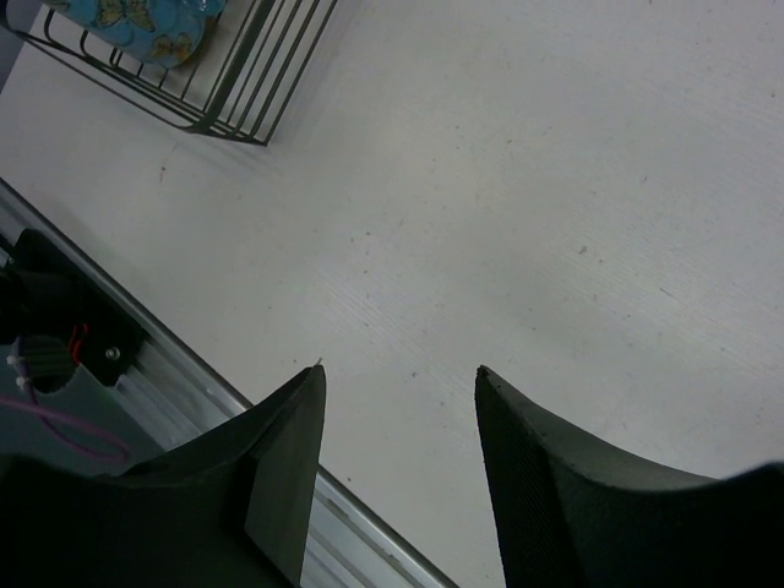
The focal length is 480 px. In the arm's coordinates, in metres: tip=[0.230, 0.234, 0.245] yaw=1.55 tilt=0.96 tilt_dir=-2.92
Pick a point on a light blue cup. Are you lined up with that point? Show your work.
Light blue cup: at (159, 31)
Where the gripper would land if lowered vertically: (495, 337)
Error right in the image ≈ -0.272 m
Error up in the image ≈ 0.256 m
Image right, in the arm's axes = (cos(yaw), sin(yaw)) = (cos(1.55), sin(1.55)) = (0.021, 1.000)
Image up, in the arm's axes = (-sin(yaw), cos(yaw)) = (-1.000, 0.021)
Move = error right × image right + error up × image up = -0.272 × (0.021, 1.000) + 0.256 × (-1.000, 0.021) = (-0.262, -0.267) m
Target = tip + move = (0.230, 0.234) + (-0.262, -0.267) = (-0.032, -0.033) m
Length of the move = √((-0.262)² + (-0.267)²) = 0.374 m
Lined up (within 0.02 m)? 0.374 ≥ 0.02, so no
